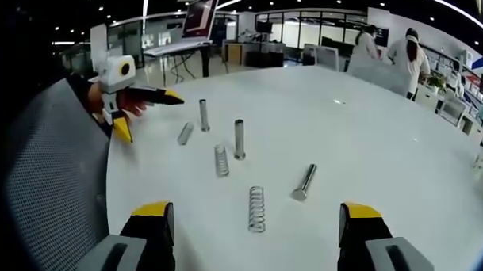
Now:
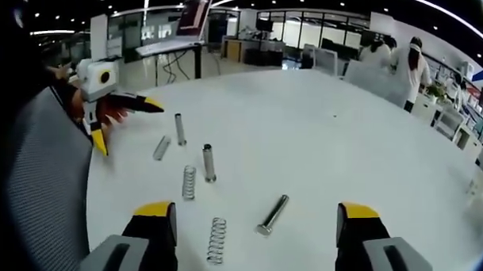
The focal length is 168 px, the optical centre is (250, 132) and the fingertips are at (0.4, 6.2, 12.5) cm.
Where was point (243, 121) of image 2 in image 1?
[260, 109]
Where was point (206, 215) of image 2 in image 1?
[242, 187]
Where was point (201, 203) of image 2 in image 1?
[235, 177]
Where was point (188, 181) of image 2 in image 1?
[220, 159]
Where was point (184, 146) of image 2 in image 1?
[207, 132]
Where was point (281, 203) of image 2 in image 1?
[311, 171]
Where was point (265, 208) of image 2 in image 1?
[296, 176]
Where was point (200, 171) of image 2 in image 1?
[229, 150]
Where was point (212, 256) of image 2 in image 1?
[254, 223]
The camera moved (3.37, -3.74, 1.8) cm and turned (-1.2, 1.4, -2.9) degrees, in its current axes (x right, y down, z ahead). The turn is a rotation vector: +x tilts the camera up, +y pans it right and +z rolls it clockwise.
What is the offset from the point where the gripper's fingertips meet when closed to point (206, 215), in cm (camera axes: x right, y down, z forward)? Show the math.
Match in image 1: (242, 187)
Lens distortion: too large to triangulate
Depth by eye ~ 17.7 cm
Right of the camera ~ -5.2 cm
Down from the camera ~ 9.9 cm
From the fingertips = (right, down, depth) - fingertips = (-5.2, 9.9, 17.7) - (0.4, 6.2, 12.5) = (-5.6, 3.7, 5.2) cm
Between the fingers? no
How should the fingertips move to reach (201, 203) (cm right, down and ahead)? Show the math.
Match in image 1: (235, 177)
Lens distortion: too large to triangulate
Depth by eye ~ 19.1 cm
Right of the camera ~ -6.1 cm
Down from the camera ~ 8.8 cm
From the fingertips = (right, down, depth) - fingertips = (-6.1, 8.8, 19.1) - (0.4, 6.2, 12.5) = (-6.5, 2.6, 6.6) cm
Between the fingers? no
